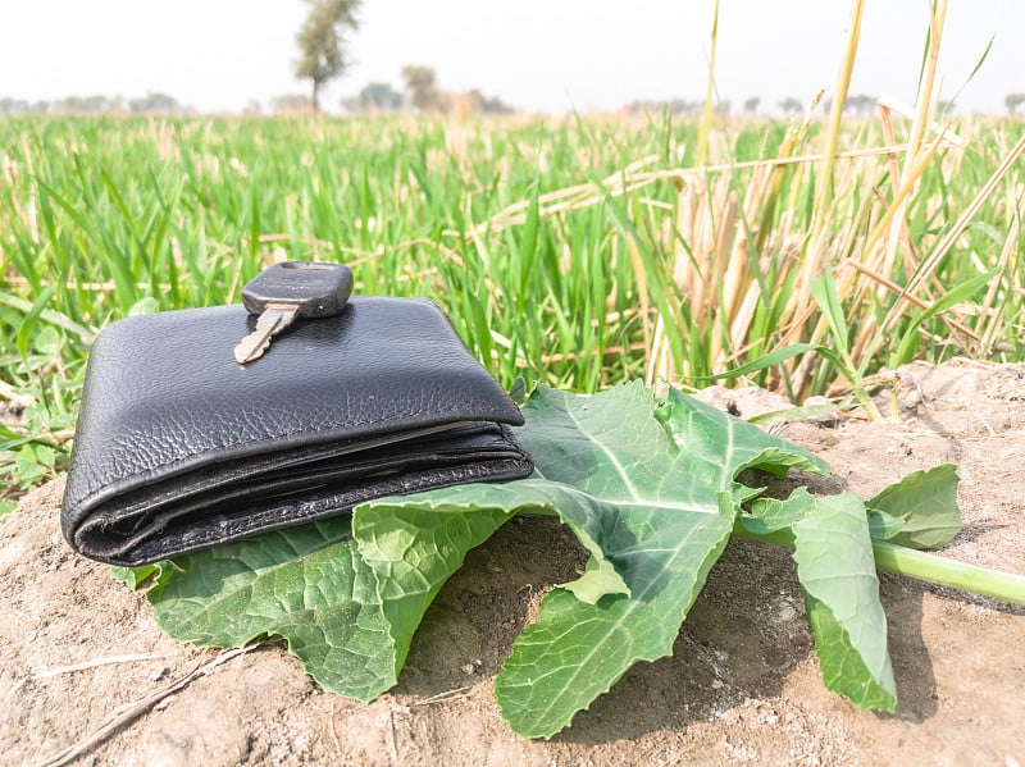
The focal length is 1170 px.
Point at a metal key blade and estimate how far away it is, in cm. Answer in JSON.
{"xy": [264, 332], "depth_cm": 31.3}
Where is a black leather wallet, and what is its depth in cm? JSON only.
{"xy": [272, 424], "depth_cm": 27.4}
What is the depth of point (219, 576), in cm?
28.2
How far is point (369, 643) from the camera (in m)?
0.267
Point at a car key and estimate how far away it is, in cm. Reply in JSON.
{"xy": [291, 300], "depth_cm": 32.5}
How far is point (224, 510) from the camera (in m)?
0.278
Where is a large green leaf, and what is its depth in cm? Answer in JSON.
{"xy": [422, 538], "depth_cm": 26.6}
